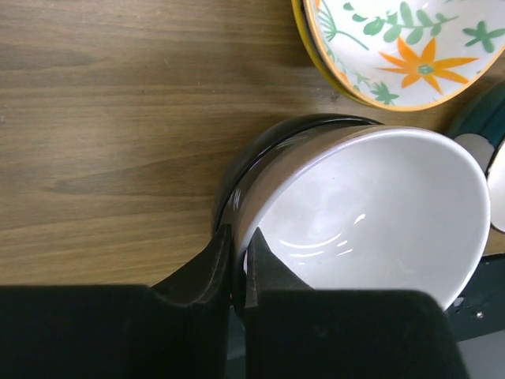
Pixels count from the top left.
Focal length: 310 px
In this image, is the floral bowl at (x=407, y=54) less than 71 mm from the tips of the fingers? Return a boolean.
False
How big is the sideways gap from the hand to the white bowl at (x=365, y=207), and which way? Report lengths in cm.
6.9 cm right
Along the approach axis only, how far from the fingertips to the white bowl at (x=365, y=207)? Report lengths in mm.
24 mm
